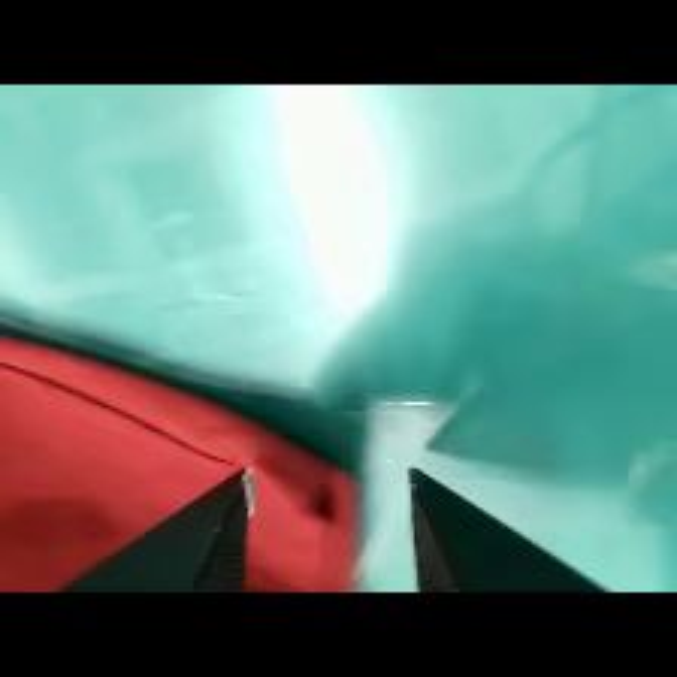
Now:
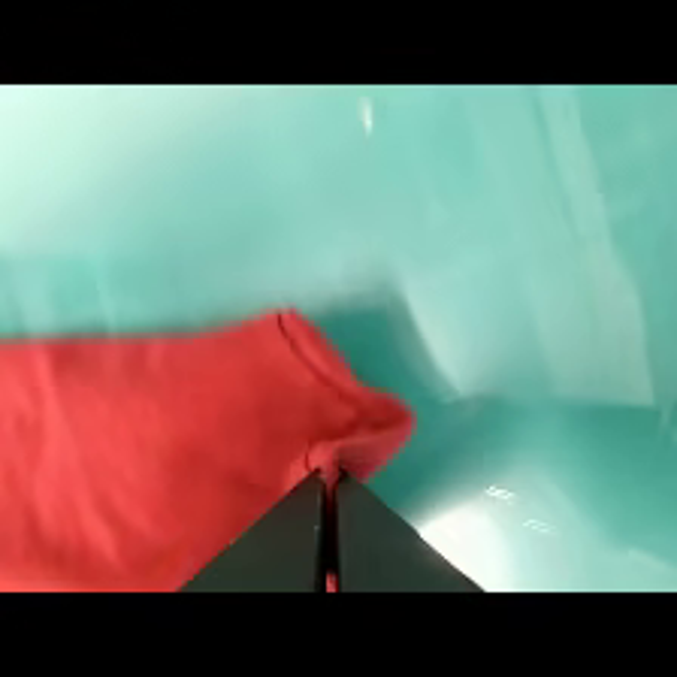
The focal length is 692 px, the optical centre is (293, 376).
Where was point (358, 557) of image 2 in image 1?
on the gripper
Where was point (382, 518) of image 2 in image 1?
on the gripper
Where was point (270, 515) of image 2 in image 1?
on the gripper
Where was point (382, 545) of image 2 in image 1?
on the gripper
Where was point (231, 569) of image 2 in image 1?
on the gripper
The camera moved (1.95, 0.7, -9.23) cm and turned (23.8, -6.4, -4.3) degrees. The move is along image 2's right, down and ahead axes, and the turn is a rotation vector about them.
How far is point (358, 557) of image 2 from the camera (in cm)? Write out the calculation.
In image 1: it moves with the camera, so can't triangulate
Depth by eye ≈ 11.9 cm
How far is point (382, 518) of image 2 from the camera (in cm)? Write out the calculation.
In image 1: it moves with the camera, so can't triangulate
Depth by eye ≈ 13.4 cm
